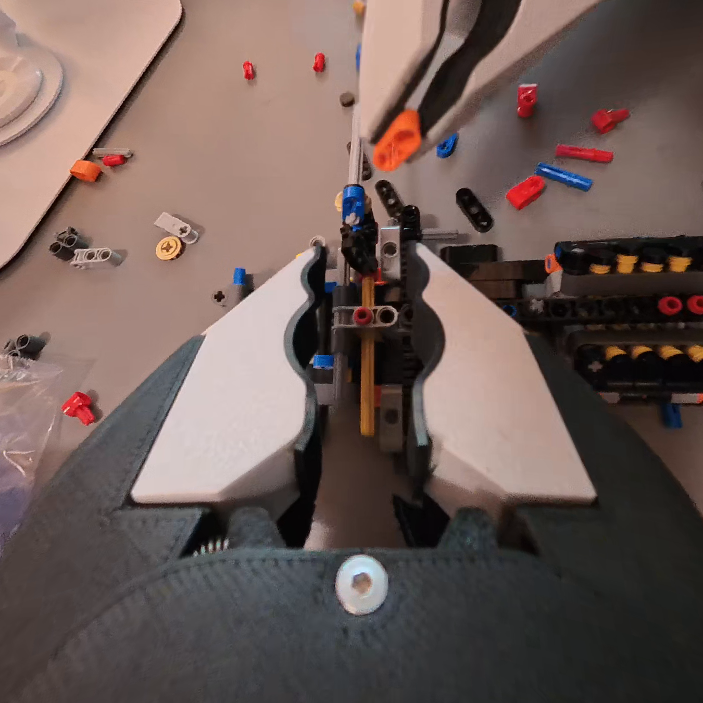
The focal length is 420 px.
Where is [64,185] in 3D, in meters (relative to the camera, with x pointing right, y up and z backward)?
(-0.160, 0.095, -0.229)

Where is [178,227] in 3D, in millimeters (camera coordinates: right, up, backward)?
(-84, 62, -200)

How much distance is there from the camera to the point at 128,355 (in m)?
0.196

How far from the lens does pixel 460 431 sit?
7.4 cm

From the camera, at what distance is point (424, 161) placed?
0.193 metres

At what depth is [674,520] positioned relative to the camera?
0.203 ft

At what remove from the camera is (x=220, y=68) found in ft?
0.768

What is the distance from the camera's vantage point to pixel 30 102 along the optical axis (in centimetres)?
24.2

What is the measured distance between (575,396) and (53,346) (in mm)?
222

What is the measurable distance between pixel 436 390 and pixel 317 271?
0.193 ft

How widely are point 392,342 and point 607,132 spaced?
0.471 ft

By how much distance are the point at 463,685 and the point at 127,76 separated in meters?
0.319

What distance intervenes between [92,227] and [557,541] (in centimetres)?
24.8

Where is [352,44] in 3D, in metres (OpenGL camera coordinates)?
(0.000, 0.180, -0.220)

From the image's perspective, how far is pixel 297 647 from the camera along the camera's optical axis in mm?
50

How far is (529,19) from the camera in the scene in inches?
3.48

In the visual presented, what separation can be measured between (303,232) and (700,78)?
0.201 metres

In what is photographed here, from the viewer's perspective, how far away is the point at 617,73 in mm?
184
